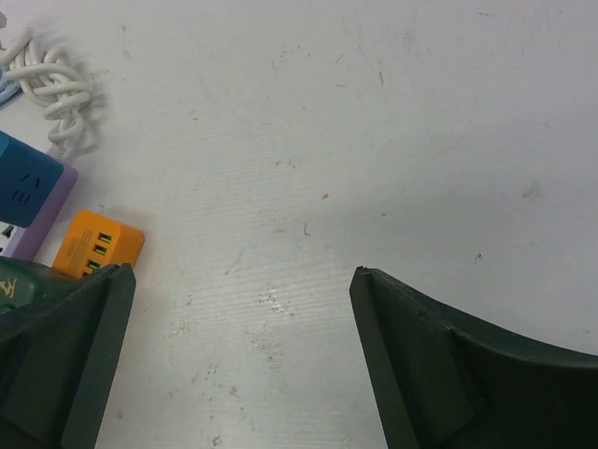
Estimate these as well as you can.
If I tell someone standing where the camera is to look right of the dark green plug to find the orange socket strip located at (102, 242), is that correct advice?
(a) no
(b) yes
b
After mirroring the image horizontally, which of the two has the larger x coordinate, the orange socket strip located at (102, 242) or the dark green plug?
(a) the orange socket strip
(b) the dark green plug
b
